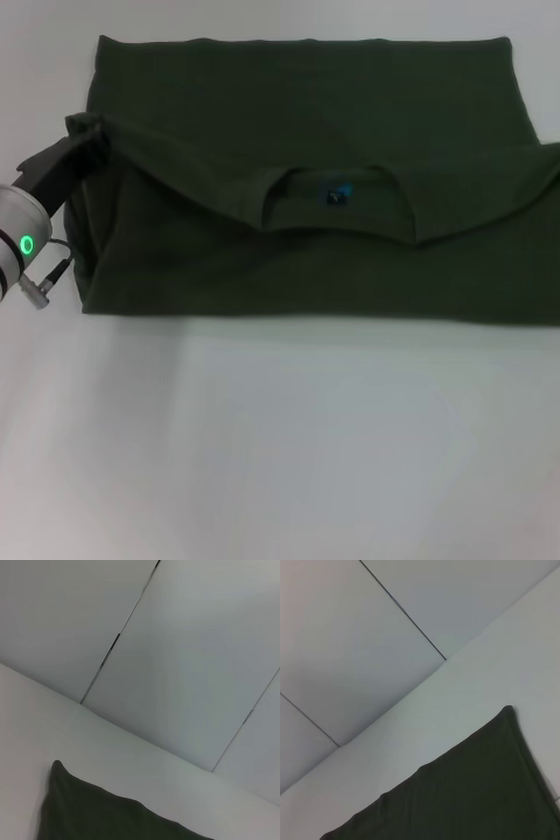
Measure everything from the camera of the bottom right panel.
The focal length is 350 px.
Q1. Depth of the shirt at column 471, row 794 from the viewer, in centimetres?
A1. It's roughly 42.8 centimetres from the lens.

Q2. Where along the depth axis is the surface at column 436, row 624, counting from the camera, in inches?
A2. Approximately 34.3 inches.

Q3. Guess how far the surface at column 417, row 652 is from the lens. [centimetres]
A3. It's about 89.8 centimetres away.

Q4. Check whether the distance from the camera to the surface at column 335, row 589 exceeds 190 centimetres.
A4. nope

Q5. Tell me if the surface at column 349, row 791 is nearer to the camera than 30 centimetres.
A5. nope

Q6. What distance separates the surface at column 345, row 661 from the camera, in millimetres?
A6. Estimated at 917 millimetres.

